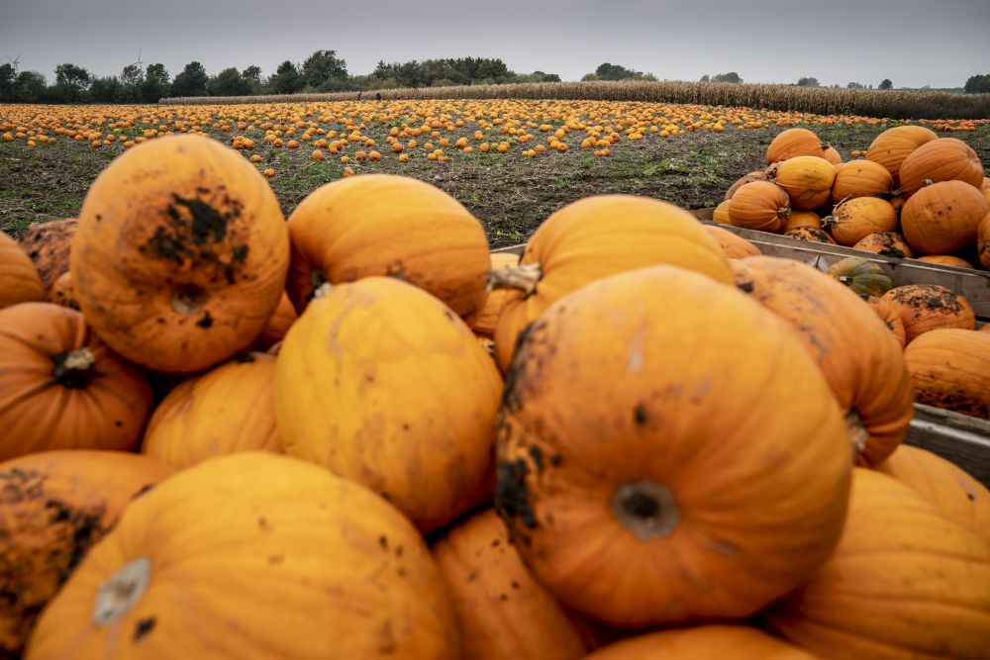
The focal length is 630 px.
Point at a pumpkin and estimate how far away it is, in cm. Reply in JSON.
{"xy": [667, 450], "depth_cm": 43.4}
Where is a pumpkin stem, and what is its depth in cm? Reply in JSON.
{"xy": [645, 510], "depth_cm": 45.7}
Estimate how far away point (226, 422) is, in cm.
64.3
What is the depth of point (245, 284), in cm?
64.7
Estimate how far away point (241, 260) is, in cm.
63.6
